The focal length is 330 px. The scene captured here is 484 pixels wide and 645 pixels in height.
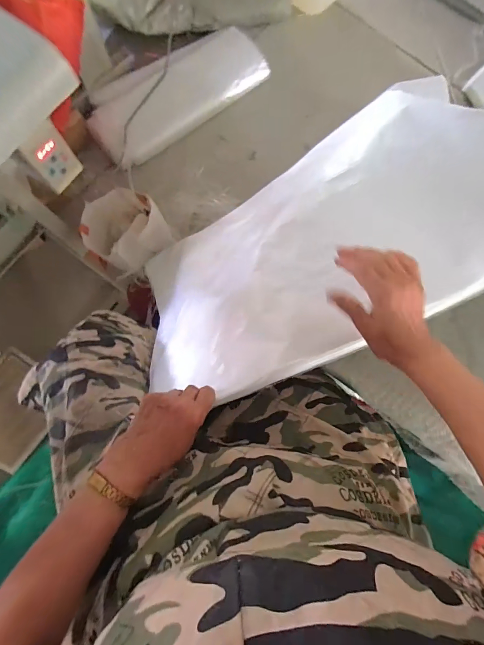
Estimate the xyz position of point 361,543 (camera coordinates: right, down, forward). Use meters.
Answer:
(0.089, 0.164, 0.248)

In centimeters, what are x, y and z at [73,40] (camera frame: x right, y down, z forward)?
(-40.9, -68.4, 80.9)

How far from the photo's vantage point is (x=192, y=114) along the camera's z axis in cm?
107.3

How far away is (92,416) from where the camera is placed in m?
0.45

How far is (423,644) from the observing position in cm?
17.9

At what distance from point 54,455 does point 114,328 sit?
0.888 ft

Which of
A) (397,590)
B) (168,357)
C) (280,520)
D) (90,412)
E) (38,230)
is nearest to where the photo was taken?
(397,590)

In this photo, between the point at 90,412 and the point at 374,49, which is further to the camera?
the point at 374,49

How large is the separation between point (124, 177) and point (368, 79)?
0.95m

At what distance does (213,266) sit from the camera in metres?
0.62

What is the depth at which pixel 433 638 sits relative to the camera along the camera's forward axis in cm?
18.1

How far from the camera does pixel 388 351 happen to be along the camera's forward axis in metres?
0.37

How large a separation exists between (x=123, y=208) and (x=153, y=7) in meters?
0.71

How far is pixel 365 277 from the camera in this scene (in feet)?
1.20

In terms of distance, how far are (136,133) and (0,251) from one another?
0.52 m

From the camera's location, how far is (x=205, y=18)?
112.6cm

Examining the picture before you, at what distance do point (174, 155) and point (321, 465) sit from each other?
3.389 feet

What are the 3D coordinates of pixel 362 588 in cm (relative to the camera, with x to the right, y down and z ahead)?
(7.5, 16.5, 20.7)

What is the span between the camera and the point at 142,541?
0.34 metres

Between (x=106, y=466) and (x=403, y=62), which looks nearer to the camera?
(x=106, y=466)

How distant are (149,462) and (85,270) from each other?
915mm

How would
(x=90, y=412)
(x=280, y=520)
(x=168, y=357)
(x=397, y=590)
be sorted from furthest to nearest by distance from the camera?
(x=168, y=357)
(x=90, y=412)
(x=280, y=520)
(x=397, y=590)

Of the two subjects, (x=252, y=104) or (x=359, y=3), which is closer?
(x=252, y=104)
